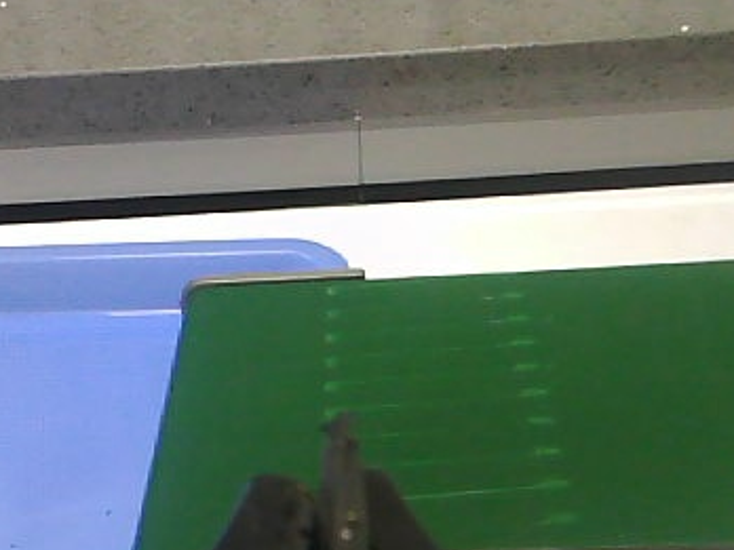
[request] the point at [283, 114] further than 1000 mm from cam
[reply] No.
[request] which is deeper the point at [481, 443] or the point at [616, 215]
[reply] The point at [616, 215].
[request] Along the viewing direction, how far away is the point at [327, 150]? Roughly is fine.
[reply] About 609 mm.
